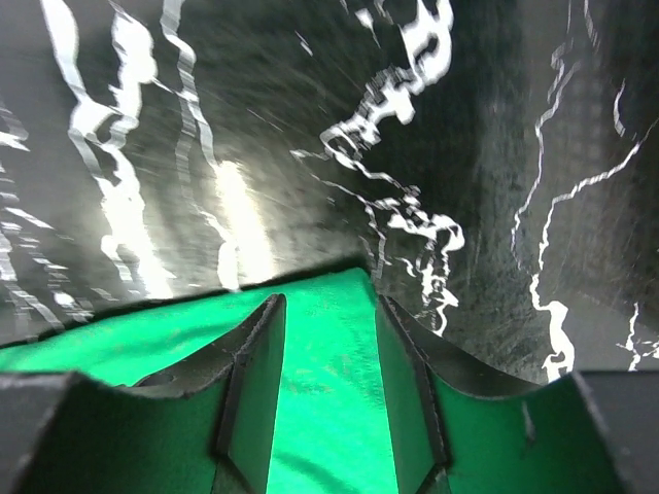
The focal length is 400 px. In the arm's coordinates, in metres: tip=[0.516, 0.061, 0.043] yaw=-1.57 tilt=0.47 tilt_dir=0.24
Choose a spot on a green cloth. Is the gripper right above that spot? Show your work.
Green cloth: at (333, 443)
Where the gripper would land: (338, 267)
Error right in the picture: about -0.003 m
Error up in the picture: about -0.112 m
Picture right, in the arm's axes = (cos(yaw), sin(yaw)) = (cos(-1.57), sin(-1.57)) = (0.001, -1.000)
Picture up, in the arm's axes = (-sin(yaw), cos(yaw)) = (1.000, 0.001)
Move = error right * picture right + error up * picture up = -0.003 * (0.001, -1.000) + (-0.112) * (1.000, 0.001) = (-0.112, 0.003) m
Goal = tip + move = (0.516, 0.061) + (-0.112, 0.003) = (0.404, 0.064) m
Length of the move = sqrt((-0.112)^2 + 0.003^2) = 0.112 m
Lined up (within 0.02 m)? 0.112 >= 0.02, so no
